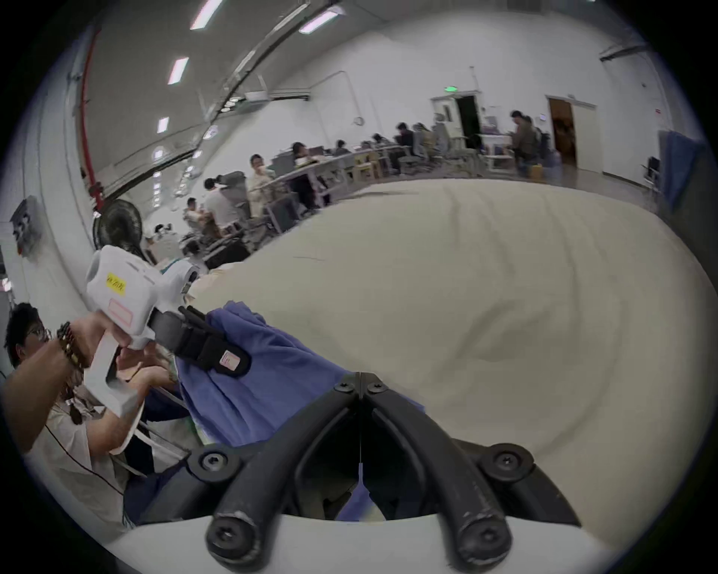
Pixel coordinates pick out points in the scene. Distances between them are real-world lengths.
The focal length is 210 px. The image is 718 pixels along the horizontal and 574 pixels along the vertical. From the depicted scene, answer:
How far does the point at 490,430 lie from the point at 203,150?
10.426 metres

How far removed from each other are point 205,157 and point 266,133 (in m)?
2.752

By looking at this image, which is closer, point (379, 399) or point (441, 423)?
point (379, 399)

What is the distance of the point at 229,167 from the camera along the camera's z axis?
6.687 metres

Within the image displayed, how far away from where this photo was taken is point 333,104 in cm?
600.4

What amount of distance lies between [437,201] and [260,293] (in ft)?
2.293

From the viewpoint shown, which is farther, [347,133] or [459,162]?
[347,133]

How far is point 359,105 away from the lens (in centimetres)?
565.6

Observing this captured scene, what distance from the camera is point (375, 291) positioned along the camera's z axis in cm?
40.6

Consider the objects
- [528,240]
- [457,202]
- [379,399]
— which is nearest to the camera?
[379,399]

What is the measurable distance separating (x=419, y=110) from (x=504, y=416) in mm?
7524

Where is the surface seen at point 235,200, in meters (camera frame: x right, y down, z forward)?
(-1.596, -1.131, 2.314)

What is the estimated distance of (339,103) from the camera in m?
5.877

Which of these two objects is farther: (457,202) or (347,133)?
(347,133)

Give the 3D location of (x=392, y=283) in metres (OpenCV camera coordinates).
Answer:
(0.066, -0.008, 0.412)

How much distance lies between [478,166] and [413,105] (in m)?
3.785

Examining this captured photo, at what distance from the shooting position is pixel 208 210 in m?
2.442

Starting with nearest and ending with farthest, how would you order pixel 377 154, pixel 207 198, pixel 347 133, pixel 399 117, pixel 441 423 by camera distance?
pixel 441 423 < pixel 207 198 < pixel 377 154 < pixel 399 117 < pixel 347 133

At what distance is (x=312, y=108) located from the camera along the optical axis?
6433 millimetres

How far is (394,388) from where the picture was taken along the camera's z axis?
0.238 meters

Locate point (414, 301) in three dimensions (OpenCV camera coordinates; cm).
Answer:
(9.5, 2.5, 35.3)

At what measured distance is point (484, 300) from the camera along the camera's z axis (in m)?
0.308

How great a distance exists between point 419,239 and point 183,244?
616.6cm
